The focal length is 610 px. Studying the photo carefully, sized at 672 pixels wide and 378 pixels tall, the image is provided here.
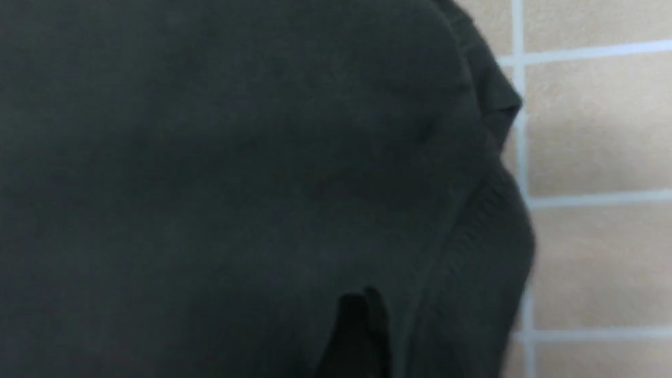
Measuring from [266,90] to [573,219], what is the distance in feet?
0.38

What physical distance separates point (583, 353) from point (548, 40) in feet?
0.37

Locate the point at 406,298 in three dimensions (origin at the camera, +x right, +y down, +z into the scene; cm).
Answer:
(2.3, 3.5, 19.9)

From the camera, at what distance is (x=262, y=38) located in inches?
7.76

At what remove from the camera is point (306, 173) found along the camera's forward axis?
20.6 centimetres

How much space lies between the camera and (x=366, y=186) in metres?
0.21

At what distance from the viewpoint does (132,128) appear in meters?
0.20

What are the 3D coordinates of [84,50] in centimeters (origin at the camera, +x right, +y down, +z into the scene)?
(-8.0, -4.4, 19.1)

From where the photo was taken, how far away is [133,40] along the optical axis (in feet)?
0.63

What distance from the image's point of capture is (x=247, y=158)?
0.20 m

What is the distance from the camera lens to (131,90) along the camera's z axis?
0.19 metres

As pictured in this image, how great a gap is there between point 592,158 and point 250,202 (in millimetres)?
117

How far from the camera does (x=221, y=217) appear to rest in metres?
0.20

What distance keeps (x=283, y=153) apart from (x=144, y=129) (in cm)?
4.6

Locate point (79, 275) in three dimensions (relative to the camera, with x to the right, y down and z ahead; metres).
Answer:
(-0.083, 0.028, 0.196)

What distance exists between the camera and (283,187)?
205 mm
